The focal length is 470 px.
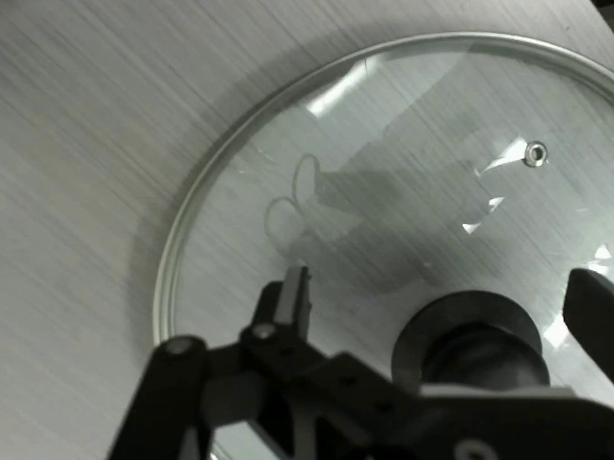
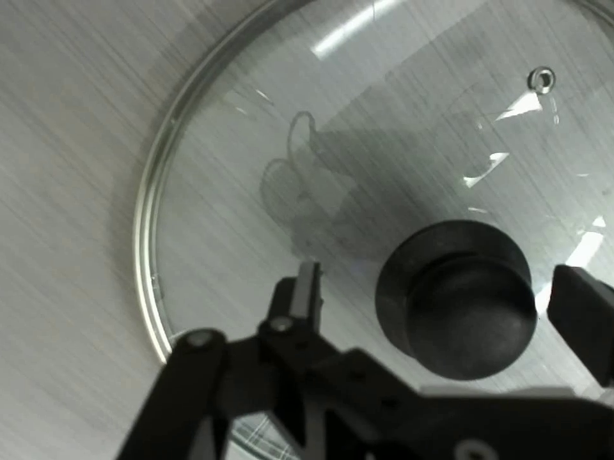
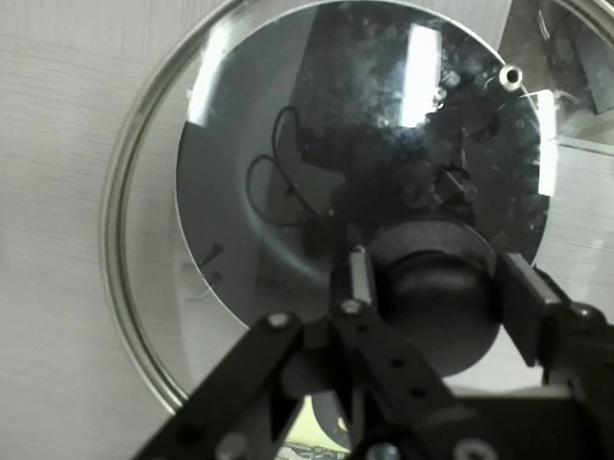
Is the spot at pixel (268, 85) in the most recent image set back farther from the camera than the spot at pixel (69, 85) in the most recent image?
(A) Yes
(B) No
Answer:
(B)
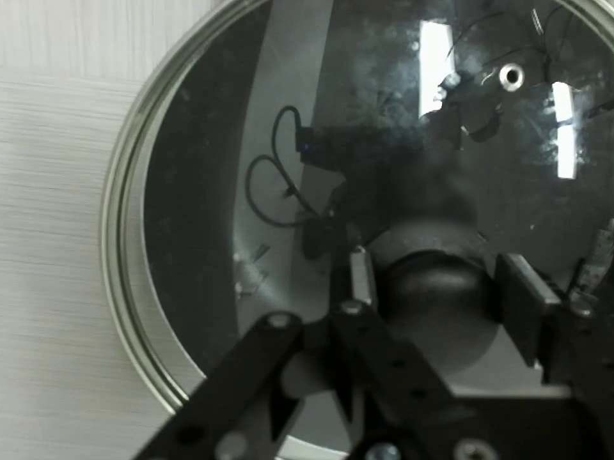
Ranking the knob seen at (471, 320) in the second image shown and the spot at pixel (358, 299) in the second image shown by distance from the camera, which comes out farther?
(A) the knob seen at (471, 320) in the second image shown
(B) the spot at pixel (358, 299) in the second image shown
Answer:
(B)
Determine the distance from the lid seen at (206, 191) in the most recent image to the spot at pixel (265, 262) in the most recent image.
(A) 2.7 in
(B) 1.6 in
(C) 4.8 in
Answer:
(B)
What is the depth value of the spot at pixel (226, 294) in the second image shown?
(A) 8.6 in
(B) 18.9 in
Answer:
(A)
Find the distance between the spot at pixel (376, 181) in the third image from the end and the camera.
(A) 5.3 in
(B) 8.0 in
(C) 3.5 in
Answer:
(B)
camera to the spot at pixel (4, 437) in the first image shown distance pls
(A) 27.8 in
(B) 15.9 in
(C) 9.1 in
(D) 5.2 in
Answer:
(C)
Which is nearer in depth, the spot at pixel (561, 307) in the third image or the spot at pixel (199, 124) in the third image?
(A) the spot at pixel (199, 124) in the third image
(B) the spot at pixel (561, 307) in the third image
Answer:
(B)
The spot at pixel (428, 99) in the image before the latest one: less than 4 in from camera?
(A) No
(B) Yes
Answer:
(A)
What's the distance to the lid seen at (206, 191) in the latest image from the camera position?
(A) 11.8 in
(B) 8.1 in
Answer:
(B)
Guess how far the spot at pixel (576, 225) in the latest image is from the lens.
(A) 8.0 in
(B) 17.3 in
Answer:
(A)
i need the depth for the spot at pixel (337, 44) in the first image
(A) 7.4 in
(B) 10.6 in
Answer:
(A)
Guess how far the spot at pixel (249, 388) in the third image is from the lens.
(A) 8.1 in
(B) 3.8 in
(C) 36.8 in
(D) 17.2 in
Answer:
(B)
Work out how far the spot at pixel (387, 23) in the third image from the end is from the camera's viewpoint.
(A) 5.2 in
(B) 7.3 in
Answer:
(B)
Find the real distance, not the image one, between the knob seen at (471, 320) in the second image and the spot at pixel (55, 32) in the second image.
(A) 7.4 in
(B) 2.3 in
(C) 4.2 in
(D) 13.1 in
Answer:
(A)
